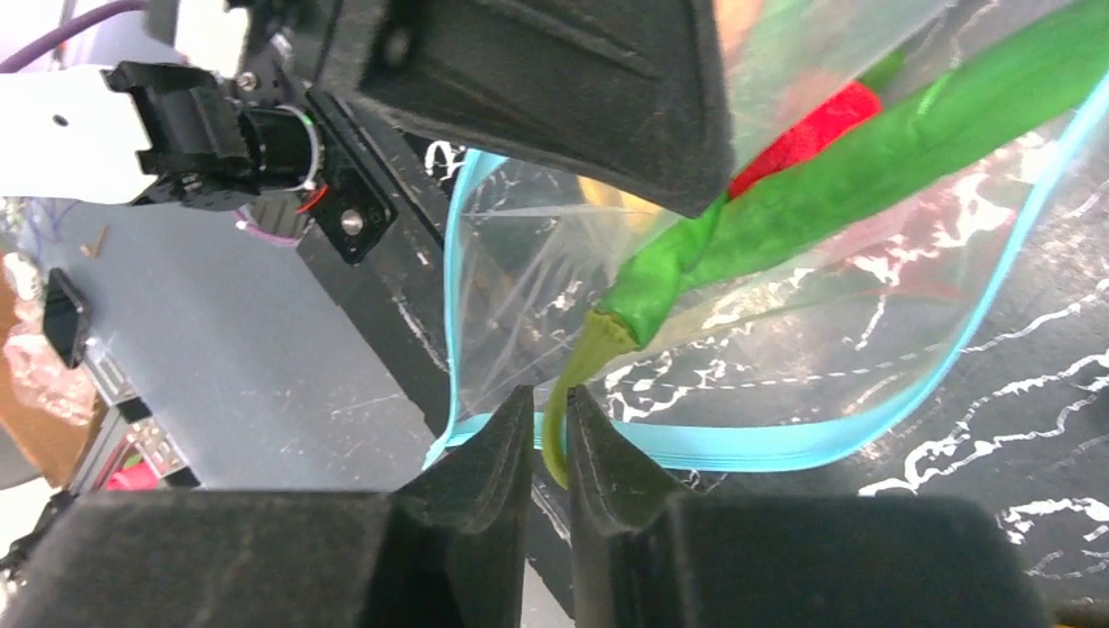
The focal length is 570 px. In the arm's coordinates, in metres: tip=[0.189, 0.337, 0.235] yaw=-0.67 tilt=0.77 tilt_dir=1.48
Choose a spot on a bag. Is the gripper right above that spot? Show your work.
Bag: pixel (798, 353)
Going straight down, the gripper lands at: (587, 364)
Gap right in the picture ≈ 0.048 m
Gap up in the picture ≈ -0.046 m
Picture right, in the arm's axes = (cos(yaw), sin(yaw)) = (cos(-0.67), sin(-0.67)) = (0.784, -0.621)
Picture up, in the arm's axes = (-sin(yaw), cos(yaw)) = (0.621, 0.784)
Move = gap right * picture right + gap up * picture up = 0.048 * (0.784, -0.621) + (-0.046) * (0.621, 0.784) = (0.009, -0.066) m
Target = tip + move = (0.189, 0.337) + (0.009, -0.066) = (0.198, 0.271) m
Distance to move = sqrt(0.009^2 + (-0.066)^2) = 0.067 m
Lined up (within 0.02 m)? 0.067 >= 0.02, so no
